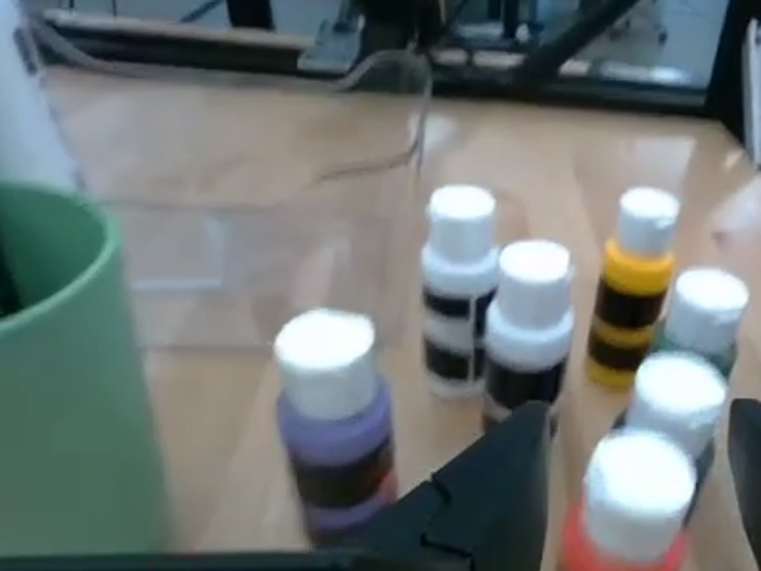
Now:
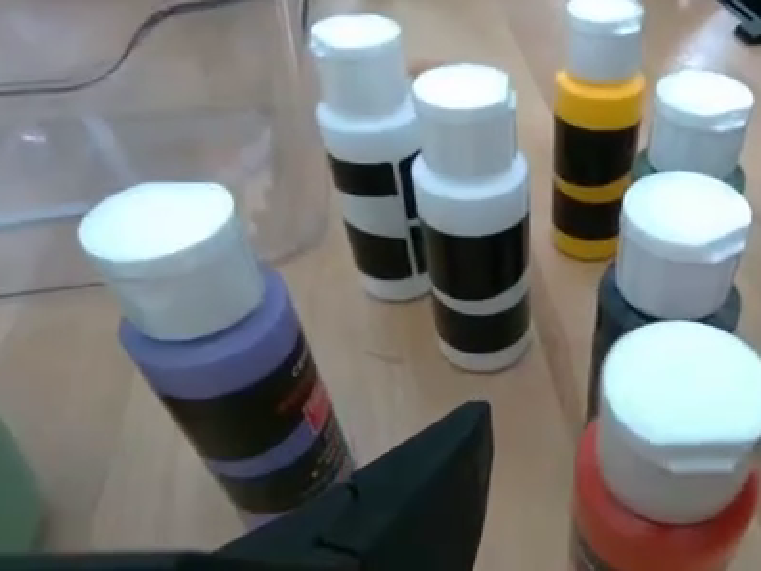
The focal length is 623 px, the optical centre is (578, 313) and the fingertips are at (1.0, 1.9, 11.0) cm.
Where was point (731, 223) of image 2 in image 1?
[706, 401]
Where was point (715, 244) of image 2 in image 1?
[693, 415]
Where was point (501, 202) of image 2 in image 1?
[549, 346]
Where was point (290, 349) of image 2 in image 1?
[384, 437]
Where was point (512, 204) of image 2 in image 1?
[557, 348]
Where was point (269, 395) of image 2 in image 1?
[364, 468]
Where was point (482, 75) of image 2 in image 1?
[551, 253]
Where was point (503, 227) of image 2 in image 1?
[547, 365]
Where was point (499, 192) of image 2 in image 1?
[549, 339]
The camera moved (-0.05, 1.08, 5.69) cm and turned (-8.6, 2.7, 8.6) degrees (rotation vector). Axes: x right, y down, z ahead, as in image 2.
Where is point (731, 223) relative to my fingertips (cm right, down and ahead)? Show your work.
Same point in image 1: (706, 401)
Lens distortion: small
Without the rotation = (706, 401) rotated by (8.6, -2.7, -8.6) degrees = (679, 289)
Shift in y = 289 - 223 = 66 px
Pixels from centre = 289 - 313 = -24 px
Depth = (focal length * move down - pixels from centre * move ahead) / shift = (623 * 1.08 - (-24) * 5.69) / 66 = (672.84 - (-136.56)) / 66 = 809.4 / 66 = 12.3 cm
Right of the camera = (x - centre x) * depth / focal length = (731 - 578) * 12.3 / 623 = 3.0 cm
Down from the camera = (y - centre y) * depth / focal length = (223 - 313) * 12.3 / 623 = -1.8 cm
From the fingertips = (right, down, depth) - fingertips = (3.0, -1.8, 12.3) - (1.0, 1.9, 11.0) = (2.0, -3.7, 1.3) cm
Would the fingertips close on that exact spot? no
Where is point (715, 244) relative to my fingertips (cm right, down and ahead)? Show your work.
Same point in image 1: (693, 415)
Lens distortion: small
Without the rotation = (693, 415) rotated by (8.6, -2.7, -8.6) degrees = (669, 305)
Shift in y = 305 - 244 = 61 px
Pixels from centre = 305 - 313 = -8 px
Depth = (focal length * move down - pixels from centre * move ahead) / shift = (623 * 1.08 - (-8) * 5.69) / 61 = (672.84 - (-45.52)) / 61 = 718.36 / 61 = 11.8 cm
Right of the camera = (x - centre x) * depth / focal length = (715 - 578) * 11.8 / 623 = 2.6 cm
Down from the camera = (y - centre y) * depth / focal length = (244 - 313) * 11.8 / 623 = -1.3 cm
From the fingertips = (right, down, depth) - fingertips = (2.6, -1.3, 11.8) - (1.0, 1.9, 11.0) = (1.6, -3.2, 0.8) cm
Would the fingertips close on that exact spot? no
